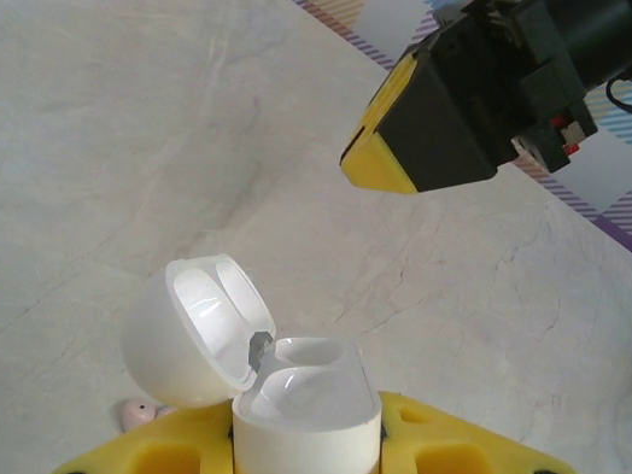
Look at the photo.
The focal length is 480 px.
Prompt: Work out which of the spot at (514, 4) and the charging case seen at (306, 422) is closer to the camera.
Response: The charging case seen at (306, 422) is the nearer one.

Prompt: What's the camera's distance to the spot at (470, 110) (metres)?
Response: About 0.200 m.

Prompt: Estimate how far from the lens the spot at (274, 171) is. Give it in metres.
Response: It's 0.400 m away.

Prompt: Which one is more in the foreground, the spot at (370, 422) or the spot at (373, 320)?
Response: The spot at (370, 422) is nearer.

